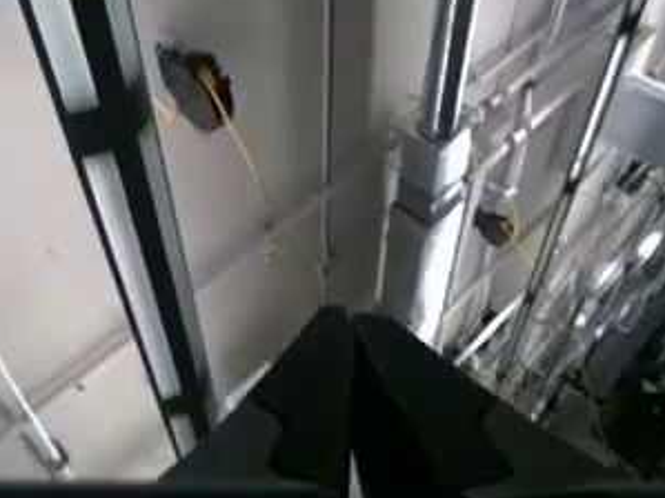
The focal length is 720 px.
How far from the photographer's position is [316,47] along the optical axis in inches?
90.10

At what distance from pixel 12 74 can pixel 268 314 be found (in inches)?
68.90

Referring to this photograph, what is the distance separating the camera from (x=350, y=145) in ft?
9.18

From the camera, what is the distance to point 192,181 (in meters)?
2.24

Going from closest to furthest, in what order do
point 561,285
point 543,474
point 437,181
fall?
point 543,474 → point 437,181 → point 561,285

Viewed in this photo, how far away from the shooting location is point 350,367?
0.08 m

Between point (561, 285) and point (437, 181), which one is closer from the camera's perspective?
point (437, 181)

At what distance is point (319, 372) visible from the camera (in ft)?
0.27

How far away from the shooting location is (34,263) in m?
1.99

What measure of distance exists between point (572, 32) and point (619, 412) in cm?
279.3

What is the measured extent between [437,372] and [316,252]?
3056mm

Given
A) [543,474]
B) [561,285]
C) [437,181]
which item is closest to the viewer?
[543,474]

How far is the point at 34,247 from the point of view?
6.424ft

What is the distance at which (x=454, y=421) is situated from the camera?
0.07 m

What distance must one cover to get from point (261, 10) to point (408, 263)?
2.10 meters

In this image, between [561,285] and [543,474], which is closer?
[543,474]

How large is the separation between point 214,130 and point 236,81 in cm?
16.1

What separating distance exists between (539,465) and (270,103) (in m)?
2.28

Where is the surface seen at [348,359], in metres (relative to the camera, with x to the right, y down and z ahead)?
(0.002, 0.013, 0.086)

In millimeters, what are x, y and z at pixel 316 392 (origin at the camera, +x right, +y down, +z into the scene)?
(-2, 15, 76)

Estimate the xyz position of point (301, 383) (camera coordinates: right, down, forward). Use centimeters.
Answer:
(-0.3, 1.4, 7.8)

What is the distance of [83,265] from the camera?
2.15m
